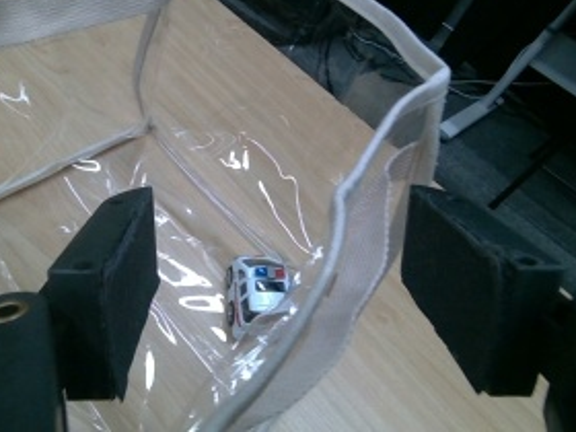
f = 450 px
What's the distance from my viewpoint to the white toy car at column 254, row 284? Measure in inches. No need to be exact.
12 inches.
